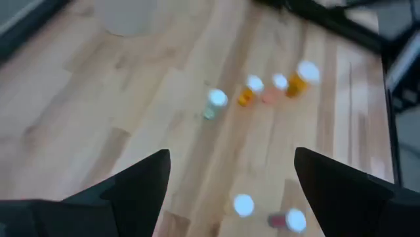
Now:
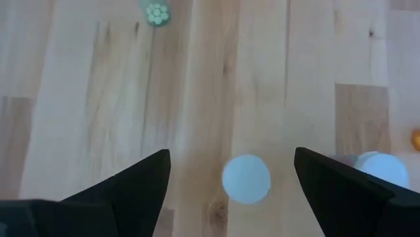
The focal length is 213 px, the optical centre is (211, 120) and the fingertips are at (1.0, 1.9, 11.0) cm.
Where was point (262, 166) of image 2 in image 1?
[251, 201]
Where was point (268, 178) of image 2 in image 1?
[253, 207]
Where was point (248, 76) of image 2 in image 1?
[247, 160]
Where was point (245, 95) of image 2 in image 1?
[243, 169]
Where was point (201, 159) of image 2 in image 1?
[213, 197]
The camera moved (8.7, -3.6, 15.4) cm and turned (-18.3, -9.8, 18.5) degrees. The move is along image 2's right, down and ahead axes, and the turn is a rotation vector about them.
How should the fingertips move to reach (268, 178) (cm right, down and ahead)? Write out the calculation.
Match in image 1: (253, 207)
Lens distortion: small
Corrected for the turn = (253, 207) rotated by (18.3, 9.8, -18.5) degrees = (303, 115)
Parallax in y = 115 - 178 = -63 px
Pixels from centre = 115 - 120 = -5 px
Depth = (focal length * move down - pixels from centre * move ahead) / parallax = (213 * (-3.6) - (-5) * 15.4) / (-63) = (-766.8 - (-77)) / (-63) = -689.8 / (-63) = 10.9 cm
Right of the camera = (x - centre x) * depth / focal length = (268 - 211) * 10.9 / 213 = 2.9 cm
Down from the camera = (y - centre y) * depth / focal length = (178 - 120) * 10.9 / 213 = 3.0 cm
From the fingertips = (right, down, depth) - fingertips = (2.9, 3.0, 10.9) - (1.0, 1.9, 11.0) = (1.9, 1.1, -0.1) cm
Is that point where the fingertips would close? maybe
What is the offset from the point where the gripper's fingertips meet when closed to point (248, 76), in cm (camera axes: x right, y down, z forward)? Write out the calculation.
Match in image 1: (247, 160)
Lens distortion: small
Corrected for the turn = (247, 160) rotated by (18.3, 9.8, -18.5) degrees = (286, 72)
Parallax in x = 286 - 248 = 38 px
Pixels from centre = 286 - 211 = 75 px
Depth = (focal length * move right - pixels from centre * move ahead) / parallax = (213 * 8.7 - 75 * 15.4) / 38 = (1853.1 - 1155) / 38 = 698.1 / 38 = 18.4 cm
Right of the camera = (x - centre x) * depth / focal length = (248 - 211) * 18.4 / 213 = 3.2 cm
Down from the camera = (y - centre y) * depth / focal length = (76 - 120) * 18.4 / 213 = -3.8 cm
From the fingertips = (right, down, depth) - fingertips = (3.2, -3.8, 18.4) - (1.0, 1.9, 11.0) = (2.2, -5.7, 7.4) cm
Is that point where the fingertips would close? no
